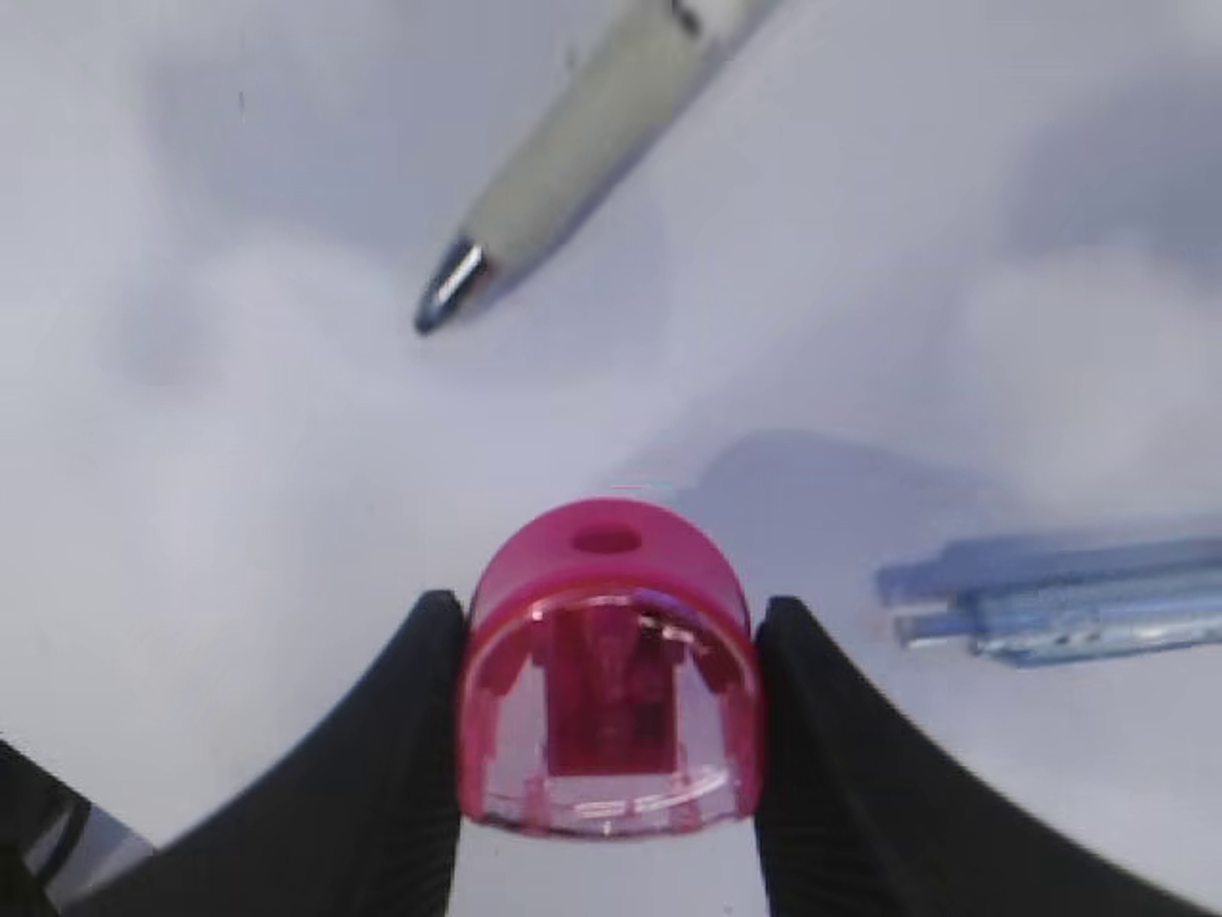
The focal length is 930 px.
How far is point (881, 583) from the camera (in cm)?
16.2
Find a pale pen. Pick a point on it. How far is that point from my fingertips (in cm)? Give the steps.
Where the fingertips would meet: pixel (605, 618), depth ≈ 12.1 cm
Pale pen: pixel (573, 142), depth ≈ 12.5 cm
Ahead = object depth - fingertip depth = 12.5 - 12.1 = 0.4 cm
Right of the fingertips ≈ -0.4 cm
Down from the fingertips ≈ -6.2 cm
Distance = √(ahead² + right² + down²) = √(0.4² + (-0.4)² + (-6.2)²) = 6.2 cm
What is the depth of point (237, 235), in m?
0.140
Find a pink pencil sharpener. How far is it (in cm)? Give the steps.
Location: (608, 667)
Edges: (464, 667), (757, 667)
Span in pixels = 757 - 464 = 293 px
Real span ≈ 3.1 cm
Depth = focal length × real span / span in pixels = 930 × 3.1 / 293 = 9.8 cm
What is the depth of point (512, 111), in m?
0.130
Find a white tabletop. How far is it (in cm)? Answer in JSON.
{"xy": [230, 480], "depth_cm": 15.7}
